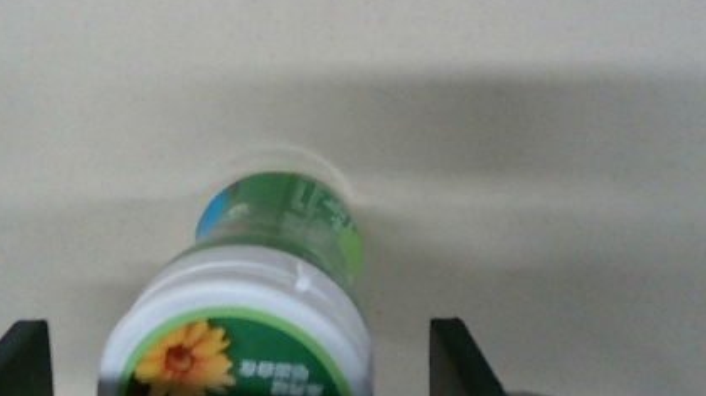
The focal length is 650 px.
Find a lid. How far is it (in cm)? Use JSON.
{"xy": [236, 395], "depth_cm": 12.0}
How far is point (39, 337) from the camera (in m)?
0.134
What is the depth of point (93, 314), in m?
0.214
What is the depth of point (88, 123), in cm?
20.3
